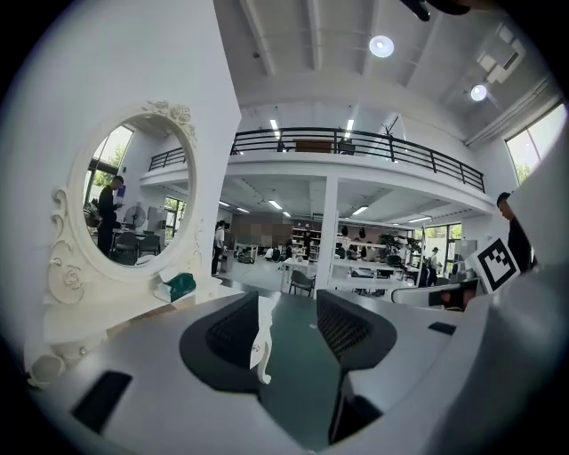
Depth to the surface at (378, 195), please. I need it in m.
3.24
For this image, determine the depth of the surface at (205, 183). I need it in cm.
62
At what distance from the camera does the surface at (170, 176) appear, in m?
3.11
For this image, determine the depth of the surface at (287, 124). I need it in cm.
417
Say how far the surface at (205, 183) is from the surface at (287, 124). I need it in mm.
4979
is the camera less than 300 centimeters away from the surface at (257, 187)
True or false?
false
